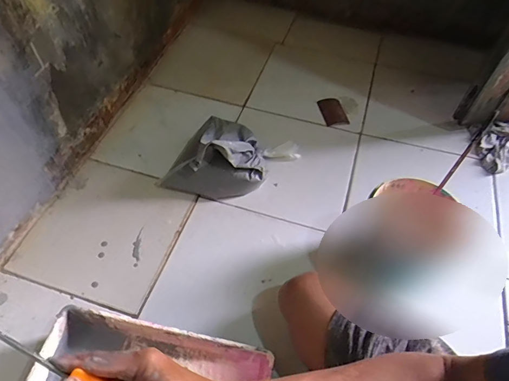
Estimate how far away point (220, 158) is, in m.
0.803
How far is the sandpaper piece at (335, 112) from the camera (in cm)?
106.2
